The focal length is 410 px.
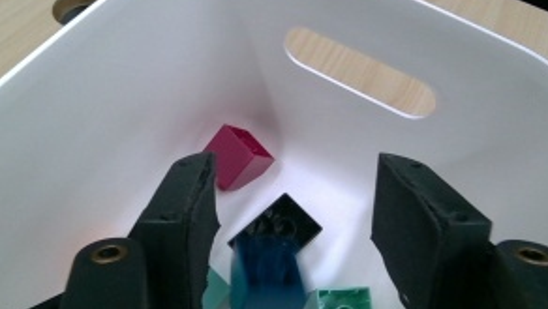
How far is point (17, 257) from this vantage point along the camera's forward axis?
16.9 cm

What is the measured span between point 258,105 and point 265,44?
51 mm

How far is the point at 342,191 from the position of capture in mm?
278

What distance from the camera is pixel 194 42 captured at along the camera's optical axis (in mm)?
207

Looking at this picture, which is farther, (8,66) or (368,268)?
(8,66)

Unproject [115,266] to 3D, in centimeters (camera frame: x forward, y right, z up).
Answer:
(6.3, -2.5, -1.8)

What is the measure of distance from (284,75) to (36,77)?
0.432ft

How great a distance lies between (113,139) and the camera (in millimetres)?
195

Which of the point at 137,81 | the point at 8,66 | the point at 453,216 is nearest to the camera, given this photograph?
the point at 453,216

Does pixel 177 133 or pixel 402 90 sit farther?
pixel 402 90

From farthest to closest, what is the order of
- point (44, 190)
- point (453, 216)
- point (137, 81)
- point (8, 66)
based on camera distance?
point (8, 66)
point (137, 81)
point (44, 190)
point (453, 216)

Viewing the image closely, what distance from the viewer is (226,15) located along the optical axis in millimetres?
209

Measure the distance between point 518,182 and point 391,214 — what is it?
10.8 centimetres

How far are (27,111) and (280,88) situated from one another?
0.140 metres

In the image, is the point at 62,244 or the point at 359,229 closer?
the point at 62,244

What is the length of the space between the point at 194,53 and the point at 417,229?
0.162 m

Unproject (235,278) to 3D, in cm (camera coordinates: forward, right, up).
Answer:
(22.6, -2.2, -7.0)

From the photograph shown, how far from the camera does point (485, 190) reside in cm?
19.6

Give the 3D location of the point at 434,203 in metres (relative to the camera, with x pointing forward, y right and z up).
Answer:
(0.080, 0.031, -0.010)

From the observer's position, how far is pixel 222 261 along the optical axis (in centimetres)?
24.9

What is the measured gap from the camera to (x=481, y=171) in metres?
0.201

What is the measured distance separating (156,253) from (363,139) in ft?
0.607

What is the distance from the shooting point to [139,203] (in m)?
0.250
